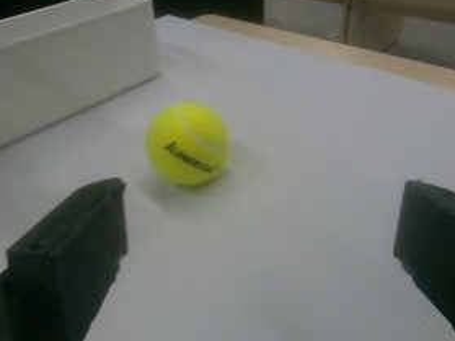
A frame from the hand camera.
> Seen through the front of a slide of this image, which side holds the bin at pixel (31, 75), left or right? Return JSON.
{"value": "left"}
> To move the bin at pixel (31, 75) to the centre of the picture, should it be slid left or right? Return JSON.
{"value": "right"}
